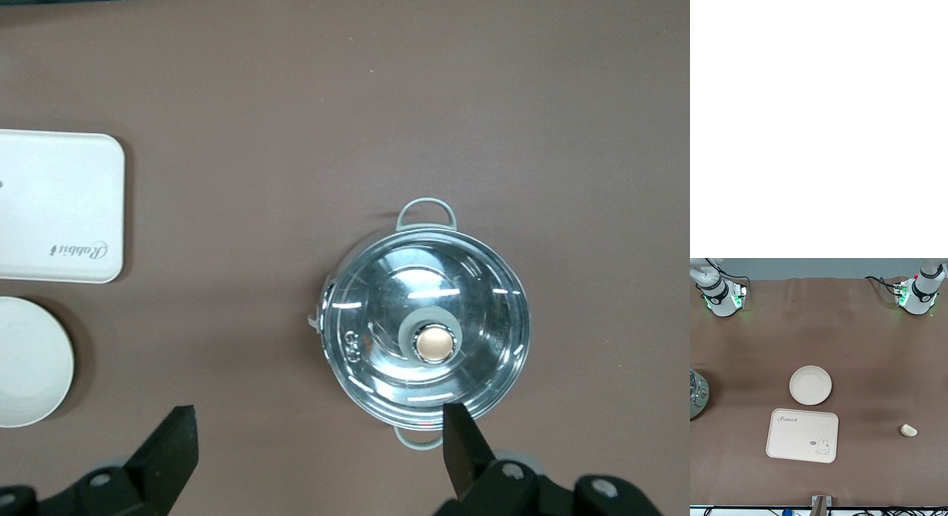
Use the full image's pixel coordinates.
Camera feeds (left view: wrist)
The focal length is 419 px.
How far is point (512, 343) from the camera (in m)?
0.51
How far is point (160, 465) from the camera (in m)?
0.12
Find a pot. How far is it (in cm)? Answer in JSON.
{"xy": [424, 335], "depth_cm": 44.7}
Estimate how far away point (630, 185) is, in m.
0.60
